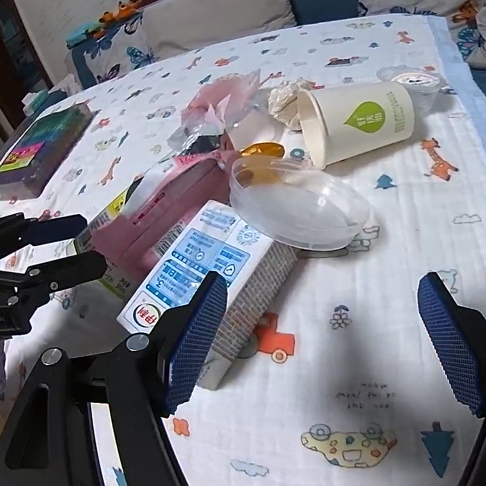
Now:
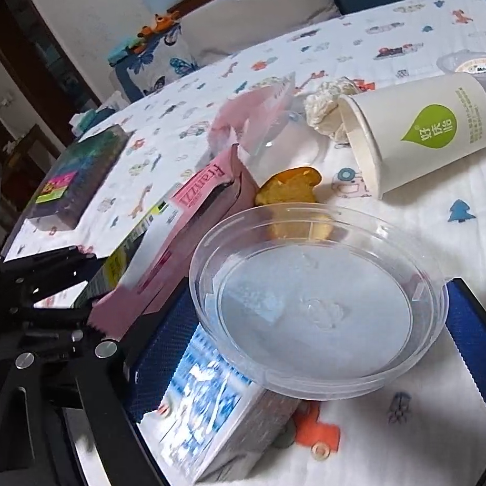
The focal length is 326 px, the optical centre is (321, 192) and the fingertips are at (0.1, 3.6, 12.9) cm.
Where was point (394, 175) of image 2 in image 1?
[336, 150]
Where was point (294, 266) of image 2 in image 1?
[266, 201]
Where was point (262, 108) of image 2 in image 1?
[239, 90]
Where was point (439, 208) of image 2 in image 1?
[369, 179]
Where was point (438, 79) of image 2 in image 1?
[375, 85]
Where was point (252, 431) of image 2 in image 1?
[222, 342]
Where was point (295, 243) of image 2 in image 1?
[266, 187]
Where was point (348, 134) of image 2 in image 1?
[301, 122]
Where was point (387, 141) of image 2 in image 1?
[333, 123]
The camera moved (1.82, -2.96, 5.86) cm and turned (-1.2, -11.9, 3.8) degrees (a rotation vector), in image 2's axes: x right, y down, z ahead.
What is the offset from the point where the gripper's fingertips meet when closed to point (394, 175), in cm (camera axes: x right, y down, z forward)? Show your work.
In image 1: (336, 150)
Lens distortion: small
Without the rotation = (336, 150) rotated by (1.2, 11.9, -3.8) degrees = (402, 138)
Disparity in y = 138 - 175 = -37 px
Pixels from centre = 138 - 192 = -54 px
Depth = (focal length * move down - pixels from centre * move ahead) / disparity = (326 * (-2.96) - (-54) * 5.86) / (-37) = (-964.96 - (-316.44)) / (-37) = -648.52 / (-37) = 17.5 cm
Right of the camera = (x - centre x) * depth / focal length = (394 - 321) * 17.5 / 326 = 3.9 cm
Down from the camera = (y - centre y) * depth / focal length = (175 - 192) * 17.5 / 326 = -0.9 cm
Offset = (right, down, depth) - fingertips = (3.9, -0.9, 17.5) - (0.1, 3.6, 12.9) = (3.8, -4.5, 4.6) cm
Between the fingers? no
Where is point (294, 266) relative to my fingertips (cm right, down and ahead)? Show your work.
In image 1: (266, 201)
Lens distortion: small
Without the rotation = (266, 201) rotated by (1.2, 11.9, -3.8) degrees = (335, 195)
Disparity in y = 195 - 266 = -71 px
Pixels from centre = 195 - 192 = 3 px
Depth = (focal length * move down - pixels from centre * move ahead) / disparity = (326 * (-2.96) - 3 * 5.86) / (-71) = (-964.96 - 17.58) / (-71) = -982.54 / (-71) = 13.8 cm
Right of the camera = (x - centre x) * depth / focal length = (294 - 321) * 13.8 / 326 = -1.1 cm
Down from the camera = (y - centre y) * depth / focal length = (266 - 192) * 13.8 / 326 = 3.1 cm
Offset = (right, down, depth) - fingertips = (-1.1, 3.1, 13.8) - (0.1, 3.6, 12.9) = (-1.2, -0.5, 0.9) cm
Between the fingers? maybe
